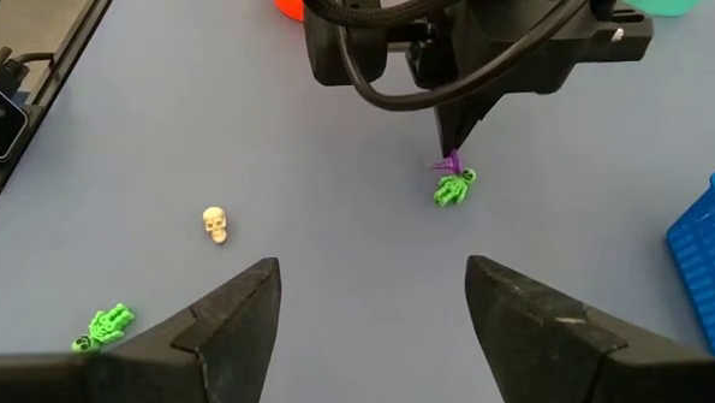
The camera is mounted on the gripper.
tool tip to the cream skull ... 0.18 meters.
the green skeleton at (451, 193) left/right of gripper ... Right.
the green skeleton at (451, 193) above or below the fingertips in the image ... Above.
